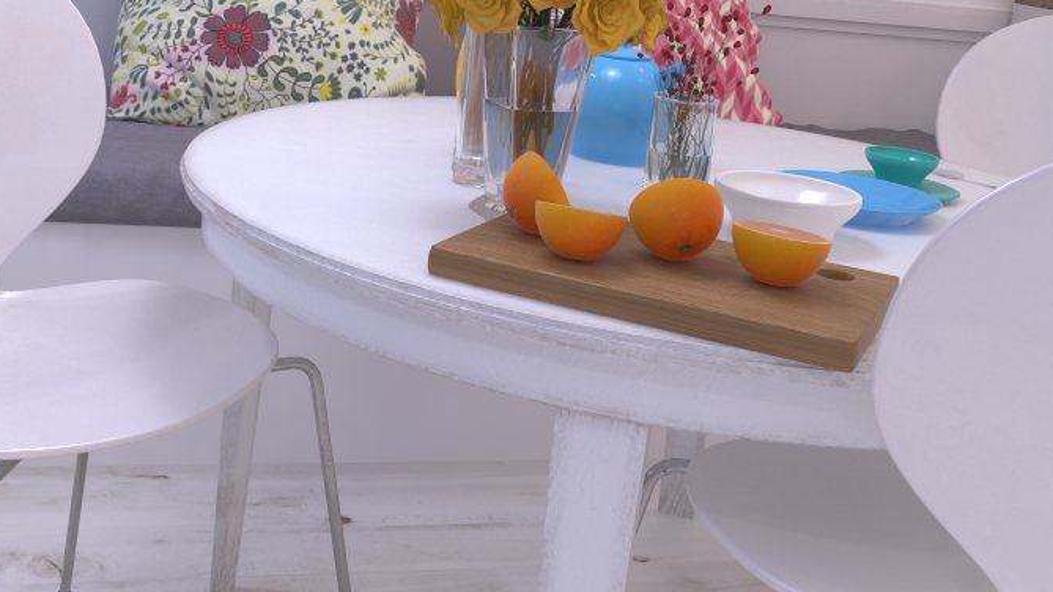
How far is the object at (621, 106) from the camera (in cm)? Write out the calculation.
Edge pixels: (627, 46), (606, 163)
Physical span ≈ 14.8 cm
Span in the image = √((627 - 606)² + (163 - 46)²) = 119 px
Focal length ≈ 1400 px
Distance = focal length · physical span / span in the image = 1400 · 14.8 / 119 = 174.1 cm
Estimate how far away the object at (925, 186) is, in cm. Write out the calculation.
Edge pixels: (857, 169), (957, 198)
Physical span ≈ 12.8 cm
Span in the image = √((957 - 857)² + (198 - 169)²) = 104 px
Distance = focal length · physical span / span in the image = 1400 · 12.8 / 104 = 172.3 cm
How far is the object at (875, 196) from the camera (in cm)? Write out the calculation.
Edge pixels: (785, 171), (937, 199)
Physical span ≈ 17.4 cm
Span in the image = √((937 - 785)² + (199 - 171)²) = 155 px
Distance = focal length · physical span / span in the image = 1400 · 17.4 / 155 = 157.2 cm
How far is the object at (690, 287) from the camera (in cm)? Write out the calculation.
Edge pixels: (445, 239), (880, 328)
Physical span ≈ 37.4 cm
Span in the image = √((880 - 445)² + (328 - 239)²) = 444 px
Distance = focal length · physical span / span in the image = 1400 · 37.4 / 444 = 117.9 cm
